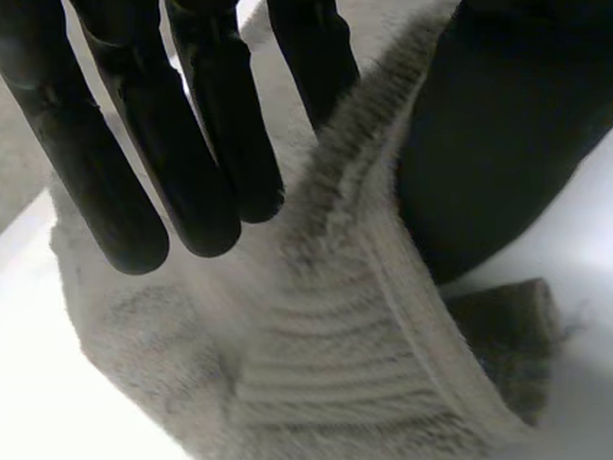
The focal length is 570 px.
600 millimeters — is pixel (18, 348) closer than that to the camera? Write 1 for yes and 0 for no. 1
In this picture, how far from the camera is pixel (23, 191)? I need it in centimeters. 65.9 centimeters
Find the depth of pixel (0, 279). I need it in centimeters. 50.8 centimeters
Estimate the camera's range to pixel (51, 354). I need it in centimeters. 31.4 centimeters
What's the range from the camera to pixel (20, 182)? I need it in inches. 25.8 inches
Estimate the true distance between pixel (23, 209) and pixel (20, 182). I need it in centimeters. 3.2 centimeters
